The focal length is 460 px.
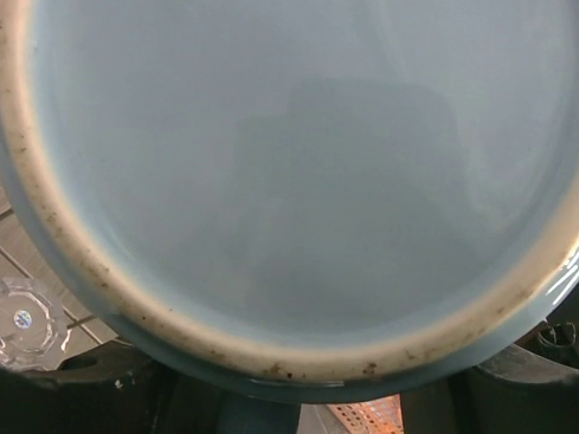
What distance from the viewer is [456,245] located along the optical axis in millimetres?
65

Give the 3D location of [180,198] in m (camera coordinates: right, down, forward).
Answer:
(-0.016, -0.003, 0.070)

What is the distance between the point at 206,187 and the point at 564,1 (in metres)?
0.056

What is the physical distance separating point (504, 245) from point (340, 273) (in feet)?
0.080

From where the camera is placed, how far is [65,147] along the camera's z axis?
0.071m

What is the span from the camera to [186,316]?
0.230 feet

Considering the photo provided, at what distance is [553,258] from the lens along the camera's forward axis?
6.3cm

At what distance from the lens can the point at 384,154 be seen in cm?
6.3

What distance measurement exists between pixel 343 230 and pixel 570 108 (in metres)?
0.036

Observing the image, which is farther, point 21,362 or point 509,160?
point 21,362

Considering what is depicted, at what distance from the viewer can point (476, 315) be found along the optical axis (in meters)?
0.065

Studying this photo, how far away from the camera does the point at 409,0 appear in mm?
63

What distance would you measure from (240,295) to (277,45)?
1.44 inches

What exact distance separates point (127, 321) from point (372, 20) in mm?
56

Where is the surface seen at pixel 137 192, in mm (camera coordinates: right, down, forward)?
(-23, -4, 71)

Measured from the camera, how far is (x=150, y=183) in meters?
0.071

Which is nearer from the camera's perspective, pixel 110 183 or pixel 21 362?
pixel 110 183

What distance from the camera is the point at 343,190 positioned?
0.212 ft

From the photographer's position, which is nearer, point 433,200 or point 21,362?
point 433,200

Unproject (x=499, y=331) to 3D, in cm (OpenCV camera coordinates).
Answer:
(3.1, 1.7, 6.5)
